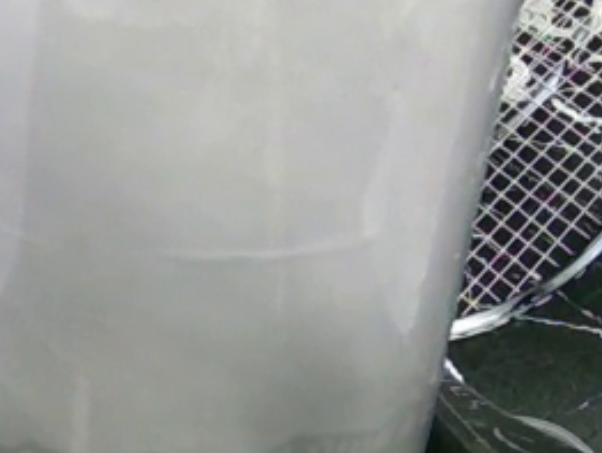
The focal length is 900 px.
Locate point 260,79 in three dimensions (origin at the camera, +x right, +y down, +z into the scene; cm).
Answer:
(-0.3, -1.1, 6.8)

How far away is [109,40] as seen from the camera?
0.065 m

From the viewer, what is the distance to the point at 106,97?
6.7cm

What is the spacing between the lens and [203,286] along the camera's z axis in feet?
0.244

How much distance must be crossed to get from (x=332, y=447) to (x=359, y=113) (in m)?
0.034

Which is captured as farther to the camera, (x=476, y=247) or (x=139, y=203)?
(x=476, y=247)

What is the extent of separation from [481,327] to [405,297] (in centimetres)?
29.7

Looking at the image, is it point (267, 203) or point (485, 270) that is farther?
point (485, 270)

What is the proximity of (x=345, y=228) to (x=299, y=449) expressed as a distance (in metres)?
0.023

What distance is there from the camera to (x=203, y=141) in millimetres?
69

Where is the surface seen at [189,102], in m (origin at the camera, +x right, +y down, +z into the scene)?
(-0.008, -0.009, 0.067)

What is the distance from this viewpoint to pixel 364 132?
2.89 inches

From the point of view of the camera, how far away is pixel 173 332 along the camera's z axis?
7.6cm

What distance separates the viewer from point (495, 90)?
0.286 ft

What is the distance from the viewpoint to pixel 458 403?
0.115 meters

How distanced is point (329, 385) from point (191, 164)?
2.7 centimetres

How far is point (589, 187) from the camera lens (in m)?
0.401

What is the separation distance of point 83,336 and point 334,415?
0.083 feet

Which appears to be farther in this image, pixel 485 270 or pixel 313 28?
pixel 485 270

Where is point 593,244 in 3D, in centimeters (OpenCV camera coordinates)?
(11.9, 0.8, 38.2)
